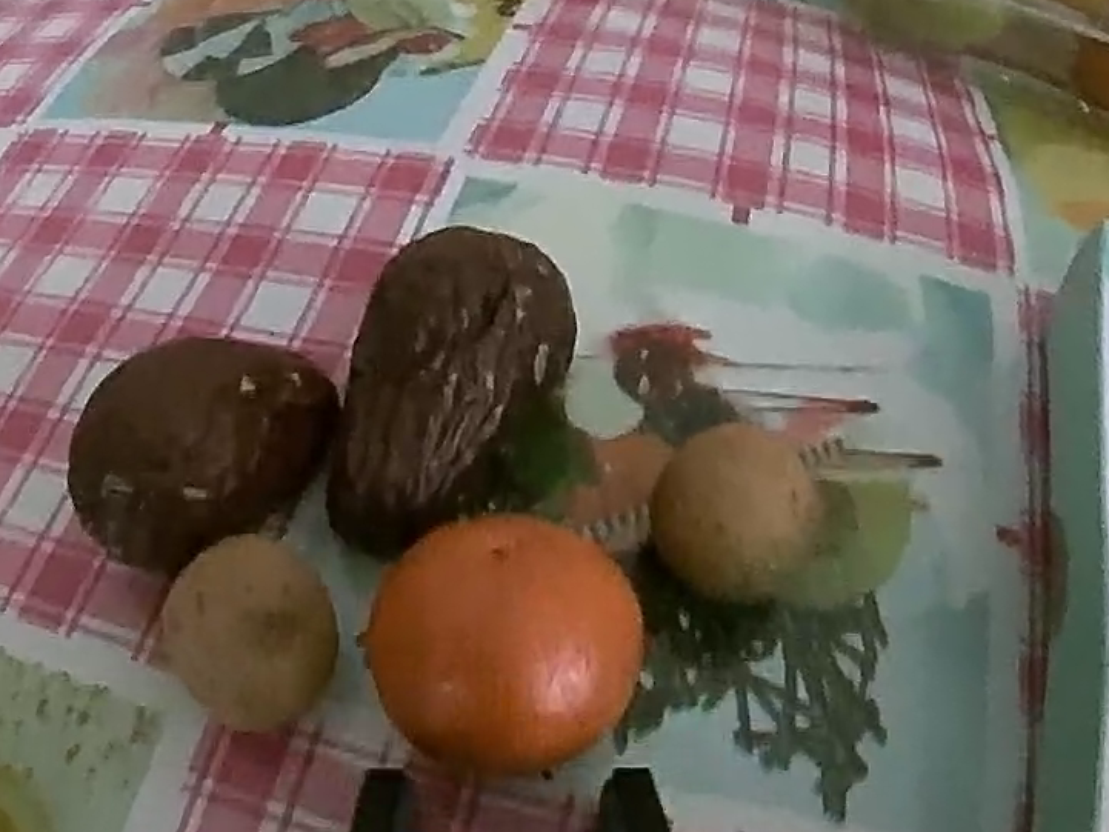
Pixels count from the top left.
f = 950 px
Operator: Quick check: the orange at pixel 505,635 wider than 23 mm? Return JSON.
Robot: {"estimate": true}
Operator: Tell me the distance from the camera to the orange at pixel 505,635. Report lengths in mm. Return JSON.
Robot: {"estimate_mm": 109}
